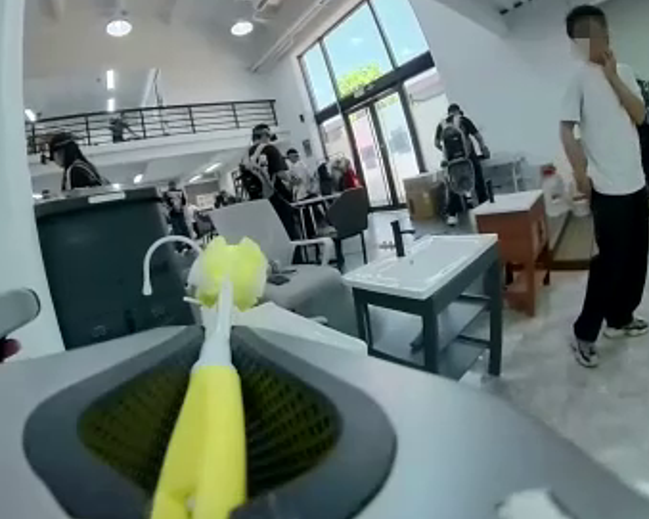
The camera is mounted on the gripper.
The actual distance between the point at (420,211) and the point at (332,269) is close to three hundred seventy-three centimetres.
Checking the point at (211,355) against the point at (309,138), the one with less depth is the point at (211,355).
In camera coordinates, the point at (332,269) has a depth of one hundred sixty-two centimetres.
